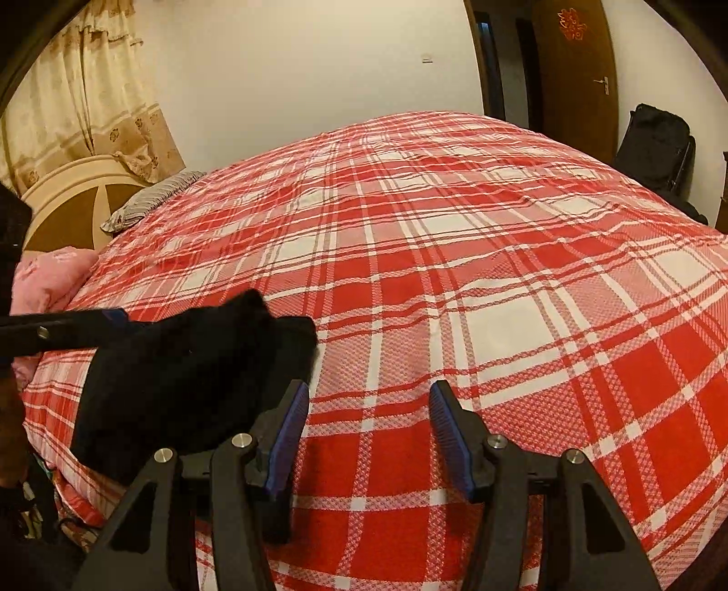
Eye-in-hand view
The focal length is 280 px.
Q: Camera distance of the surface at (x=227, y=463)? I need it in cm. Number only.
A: 6.2
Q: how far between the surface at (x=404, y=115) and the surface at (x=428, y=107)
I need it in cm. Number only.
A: 92.9
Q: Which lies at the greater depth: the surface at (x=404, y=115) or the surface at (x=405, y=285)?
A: surface at (x=404, y=115)
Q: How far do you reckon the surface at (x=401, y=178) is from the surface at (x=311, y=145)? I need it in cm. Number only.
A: 74.8
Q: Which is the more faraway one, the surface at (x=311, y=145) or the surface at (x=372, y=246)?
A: surface at (x=311, y=145)
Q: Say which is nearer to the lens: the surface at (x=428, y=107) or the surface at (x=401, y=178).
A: surface at (x=401, y=178)
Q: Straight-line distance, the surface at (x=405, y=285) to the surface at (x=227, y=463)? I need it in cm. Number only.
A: 16.8
